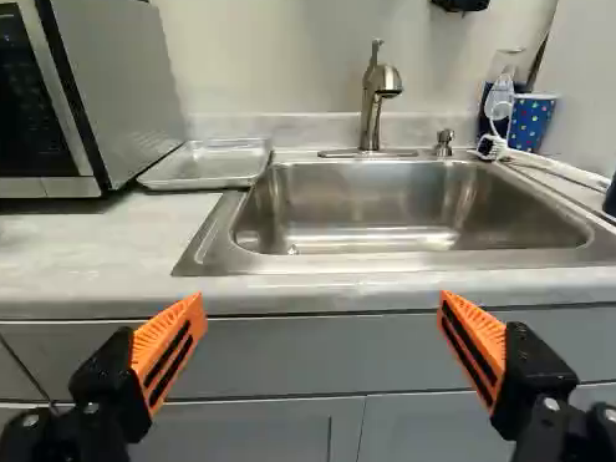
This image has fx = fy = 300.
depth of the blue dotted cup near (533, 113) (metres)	0.67
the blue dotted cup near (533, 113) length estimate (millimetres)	124
